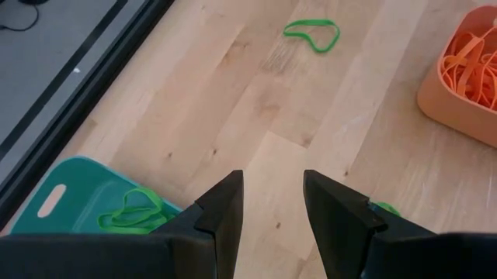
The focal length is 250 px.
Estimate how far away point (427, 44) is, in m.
0.282
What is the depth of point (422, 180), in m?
0.241
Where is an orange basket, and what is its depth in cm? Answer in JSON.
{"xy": [447, 105], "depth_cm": 21.7}
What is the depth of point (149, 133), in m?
0.292
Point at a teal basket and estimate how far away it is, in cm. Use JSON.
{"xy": [97, 187], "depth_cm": 27.0}
